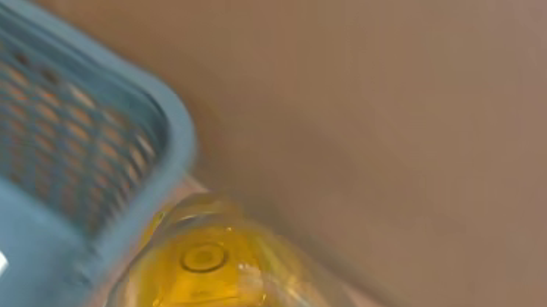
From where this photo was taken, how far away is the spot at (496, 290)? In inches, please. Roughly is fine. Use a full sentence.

The camera sees the spot at (496, 290) at a depth of 23 in.

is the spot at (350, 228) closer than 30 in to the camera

yes

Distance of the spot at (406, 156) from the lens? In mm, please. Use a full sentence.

Relative to the camera, the spot at (406, 156) sits at a depth of 534 mm.

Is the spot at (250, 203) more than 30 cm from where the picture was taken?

yes

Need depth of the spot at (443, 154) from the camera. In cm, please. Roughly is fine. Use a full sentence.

The range from the camera to the spot at (443, 154) is 51 cm.

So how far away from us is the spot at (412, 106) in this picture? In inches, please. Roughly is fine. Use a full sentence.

From the lens, the spot at (412, 106) is about 19 in away.

